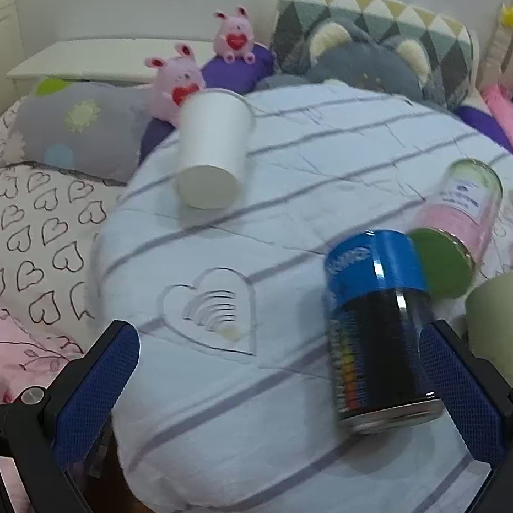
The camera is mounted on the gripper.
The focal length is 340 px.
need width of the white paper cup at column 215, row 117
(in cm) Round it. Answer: 5
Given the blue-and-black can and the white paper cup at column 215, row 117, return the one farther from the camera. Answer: white paper cup
